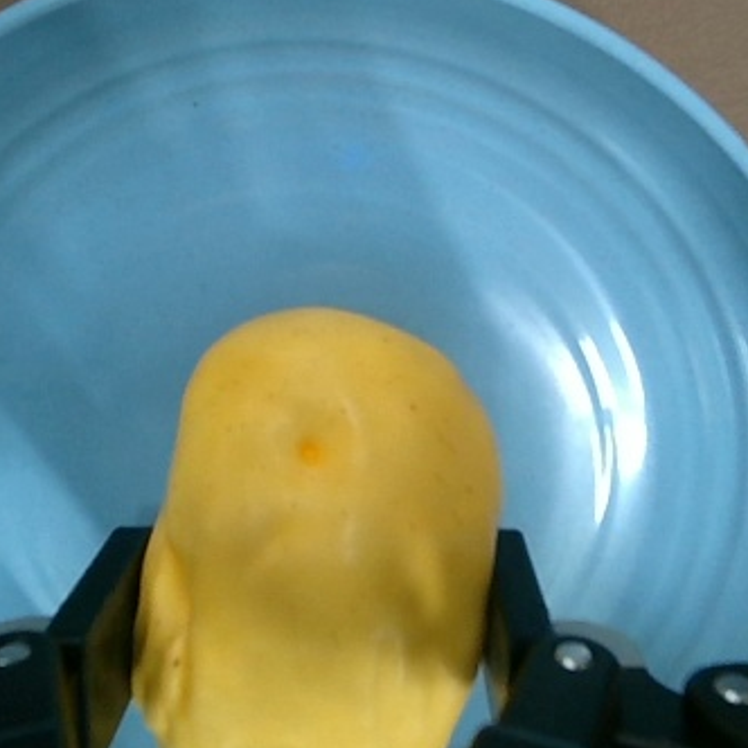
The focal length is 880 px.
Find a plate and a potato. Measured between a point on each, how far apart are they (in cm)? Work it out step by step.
Plate: pixel (330, 95), depth ~ 15.2 cm
Potato: pixel (321, 481), depth ~ 12.6 cm
Difference in the image plane ~ 6.1 cm
Depth difference = 15.2 - 12.6 = 2.6 cm
Total distance = sqrt(difference in the image plane**2 + depth difference**2) = sqrt(6.1**2 + 2.6**2) = 6.6 cm
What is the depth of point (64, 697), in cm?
11.1
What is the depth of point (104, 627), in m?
0.13
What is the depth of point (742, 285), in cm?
15.3
